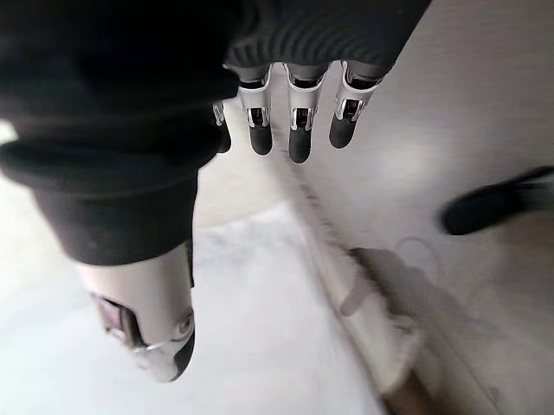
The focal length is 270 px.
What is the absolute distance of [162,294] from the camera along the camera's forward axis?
7.2 centimetres

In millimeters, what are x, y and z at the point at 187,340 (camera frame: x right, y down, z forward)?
(-23, 36, 83)

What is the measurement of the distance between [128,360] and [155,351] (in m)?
0.310

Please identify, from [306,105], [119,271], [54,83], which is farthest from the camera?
[306,105]

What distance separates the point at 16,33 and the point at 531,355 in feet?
1.133

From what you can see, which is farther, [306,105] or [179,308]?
[306,105]

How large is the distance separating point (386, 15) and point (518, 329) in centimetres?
28.8

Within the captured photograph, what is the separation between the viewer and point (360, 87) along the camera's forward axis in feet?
0.424

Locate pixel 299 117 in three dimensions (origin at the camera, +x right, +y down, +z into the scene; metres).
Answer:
(0.022, -0.064, 0.169)

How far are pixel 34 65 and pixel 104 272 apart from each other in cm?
4.3

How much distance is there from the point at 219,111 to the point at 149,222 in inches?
5.20

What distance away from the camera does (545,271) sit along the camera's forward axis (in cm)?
21.6

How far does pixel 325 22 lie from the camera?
0.205 ft

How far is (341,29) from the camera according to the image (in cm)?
6.5

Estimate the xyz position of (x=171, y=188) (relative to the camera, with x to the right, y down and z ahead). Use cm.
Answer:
(-2.1, -0.7, 6.1)

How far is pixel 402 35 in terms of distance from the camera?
72 mm

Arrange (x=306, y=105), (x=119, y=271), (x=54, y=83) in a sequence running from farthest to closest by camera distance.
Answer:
(x=306, y=105), (x=119, y=271), (x=54, y=83)

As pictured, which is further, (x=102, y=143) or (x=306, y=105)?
(x=306, y=105)

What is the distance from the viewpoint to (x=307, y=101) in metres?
0.155

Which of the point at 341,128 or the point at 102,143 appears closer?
the point at 102,143

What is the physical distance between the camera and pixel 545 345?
214 millimetres

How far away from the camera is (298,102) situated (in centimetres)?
15.6

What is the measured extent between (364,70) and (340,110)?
4.2 cm
